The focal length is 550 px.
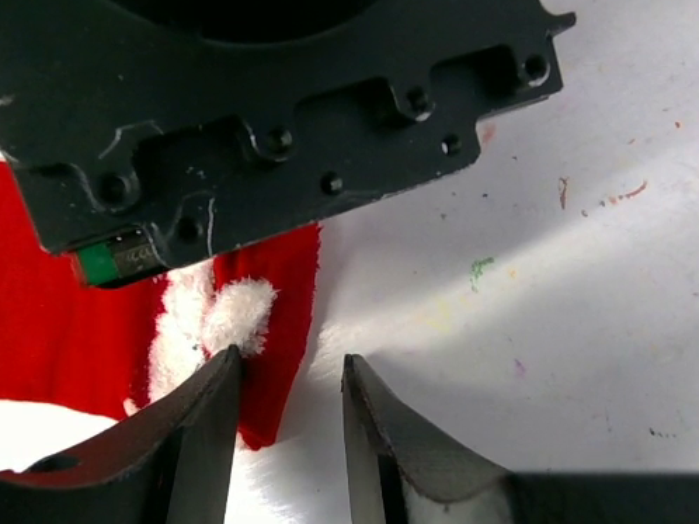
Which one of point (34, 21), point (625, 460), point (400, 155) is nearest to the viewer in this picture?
point (34, 21)

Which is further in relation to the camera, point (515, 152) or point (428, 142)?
point (515, 152)

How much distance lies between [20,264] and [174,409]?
0.111m

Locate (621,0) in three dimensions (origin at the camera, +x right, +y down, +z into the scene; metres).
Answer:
(0.077, -0.074, 0.165)

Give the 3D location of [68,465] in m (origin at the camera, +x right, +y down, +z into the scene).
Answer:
(-0.036, 0.026, 0.066)

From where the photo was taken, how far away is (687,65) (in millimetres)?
161

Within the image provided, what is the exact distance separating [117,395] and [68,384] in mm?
18

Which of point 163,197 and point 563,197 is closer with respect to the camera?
point 163,197

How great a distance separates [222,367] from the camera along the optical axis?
0.122 metres

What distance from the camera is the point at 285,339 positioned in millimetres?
159

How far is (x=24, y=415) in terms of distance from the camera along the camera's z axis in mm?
170

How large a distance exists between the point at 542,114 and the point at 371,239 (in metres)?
0.061

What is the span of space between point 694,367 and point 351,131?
0.128 m

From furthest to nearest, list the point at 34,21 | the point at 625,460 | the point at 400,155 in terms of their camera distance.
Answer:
the point at 625,460 > the point at 400,155 > the point at 34,21

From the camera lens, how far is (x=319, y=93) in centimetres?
7.0

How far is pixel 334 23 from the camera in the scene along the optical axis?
6.8 centimetres

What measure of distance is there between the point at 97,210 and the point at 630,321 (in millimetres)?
143

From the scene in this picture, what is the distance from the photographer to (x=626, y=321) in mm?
155

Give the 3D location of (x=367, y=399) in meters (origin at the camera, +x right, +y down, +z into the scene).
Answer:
(0.003, 0.026, 0.102)

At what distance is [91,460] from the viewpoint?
0.227 ft

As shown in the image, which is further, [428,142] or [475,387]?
[475,387]

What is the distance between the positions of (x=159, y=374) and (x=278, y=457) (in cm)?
4.5

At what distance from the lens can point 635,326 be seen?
15.5 cm
